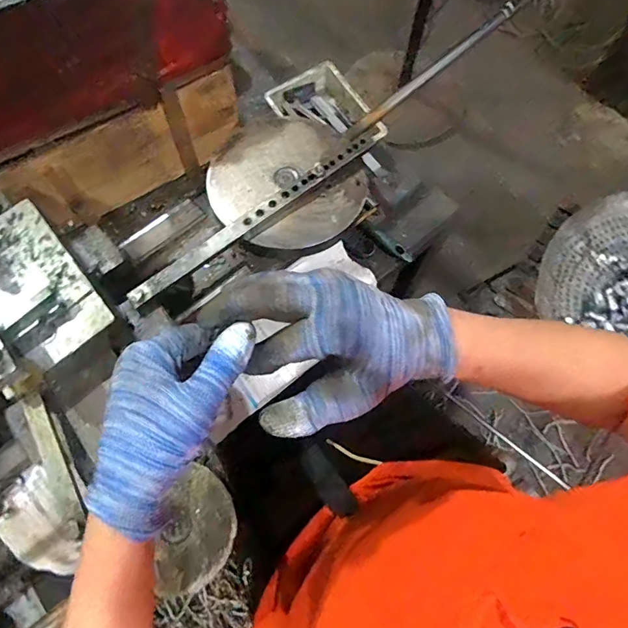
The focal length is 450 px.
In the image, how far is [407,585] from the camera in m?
0.300

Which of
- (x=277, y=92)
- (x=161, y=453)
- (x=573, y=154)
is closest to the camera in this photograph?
(x=161, y=453)

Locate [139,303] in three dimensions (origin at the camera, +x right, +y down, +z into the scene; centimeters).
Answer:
(-18.6, -1.2, 46.9)

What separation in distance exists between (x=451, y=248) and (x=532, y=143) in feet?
2.309

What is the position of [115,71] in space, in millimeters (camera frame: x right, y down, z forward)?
(-224, -273, 482)

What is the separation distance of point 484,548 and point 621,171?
1854mm

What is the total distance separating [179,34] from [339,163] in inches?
9.13

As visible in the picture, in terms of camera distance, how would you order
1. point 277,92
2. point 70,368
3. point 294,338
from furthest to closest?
point 277,92 > point 70,368 > point 294,338

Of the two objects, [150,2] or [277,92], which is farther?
[277,92]

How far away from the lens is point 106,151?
0.555 metres

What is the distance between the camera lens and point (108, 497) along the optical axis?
0.240 m

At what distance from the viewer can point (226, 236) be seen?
487mm

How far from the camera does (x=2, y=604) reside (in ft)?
1.779

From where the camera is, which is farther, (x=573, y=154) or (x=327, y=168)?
(x=573, y=154)

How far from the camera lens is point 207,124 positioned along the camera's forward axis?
0.634 meters

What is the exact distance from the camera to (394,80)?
1701 mm

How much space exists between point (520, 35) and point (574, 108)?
378 millimetres

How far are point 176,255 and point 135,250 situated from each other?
4.9 centimetres

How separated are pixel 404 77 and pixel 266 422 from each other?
1.764 metres

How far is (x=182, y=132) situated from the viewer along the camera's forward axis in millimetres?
605

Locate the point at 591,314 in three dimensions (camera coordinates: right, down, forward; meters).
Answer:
(0.401, 0.000, 0.689)

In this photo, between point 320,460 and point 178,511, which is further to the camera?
point 320,460

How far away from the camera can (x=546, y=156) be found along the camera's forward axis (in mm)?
1718
